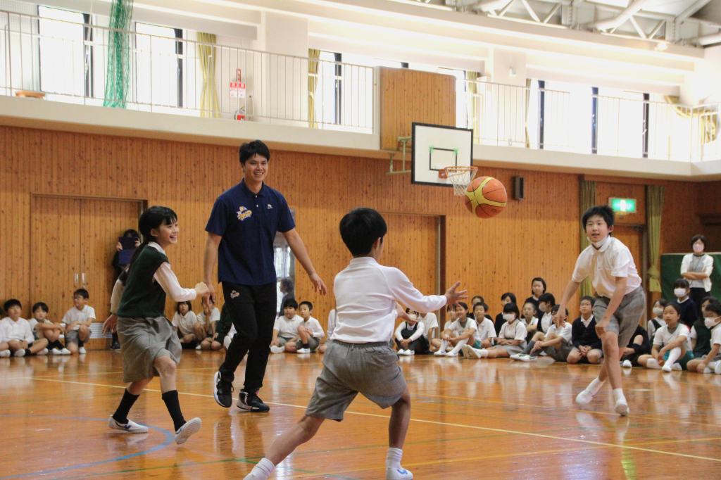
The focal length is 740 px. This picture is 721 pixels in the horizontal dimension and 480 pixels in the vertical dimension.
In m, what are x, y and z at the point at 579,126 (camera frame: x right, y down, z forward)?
(5.36, -2.79, 18.17)

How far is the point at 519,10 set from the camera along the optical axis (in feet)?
56.6

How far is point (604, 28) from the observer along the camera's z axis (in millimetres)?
17531

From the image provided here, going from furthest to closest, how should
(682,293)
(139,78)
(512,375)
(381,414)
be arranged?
(139,78), (682,293), (512,375), (381,414)

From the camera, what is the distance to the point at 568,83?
18.2 metres

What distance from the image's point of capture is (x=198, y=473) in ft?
11.1

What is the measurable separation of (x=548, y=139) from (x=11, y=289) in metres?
12.0

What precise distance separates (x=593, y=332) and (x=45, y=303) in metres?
8.49

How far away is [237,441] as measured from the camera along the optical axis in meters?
4.13

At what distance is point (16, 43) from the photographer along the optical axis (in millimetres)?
13047

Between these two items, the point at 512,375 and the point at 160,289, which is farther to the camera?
the point at 512,375

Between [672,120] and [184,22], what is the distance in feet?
39.7

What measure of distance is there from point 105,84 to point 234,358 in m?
8.40

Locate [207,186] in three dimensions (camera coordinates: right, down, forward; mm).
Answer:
(-2722, -945, 13180)

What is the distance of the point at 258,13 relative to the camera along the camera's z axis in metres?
14.8

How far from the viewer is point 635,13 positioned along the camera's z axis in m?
17.3

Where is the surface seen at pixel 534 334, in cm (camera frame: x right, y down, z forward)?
(276, 150, 1176)

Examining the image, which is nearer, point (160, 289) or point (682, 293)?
point (160, 289)

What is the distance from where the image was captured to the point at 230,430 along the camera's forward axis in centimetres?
449

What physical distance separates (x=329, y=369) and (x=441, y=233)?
12319mm

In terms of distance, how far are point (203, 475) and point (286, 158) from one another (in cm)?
1088

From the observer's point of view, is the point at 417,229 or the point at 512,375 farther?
the point at 417,229

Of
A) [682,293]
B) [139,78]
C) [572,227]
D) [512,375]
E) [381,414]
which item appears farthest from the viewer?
[572,227]
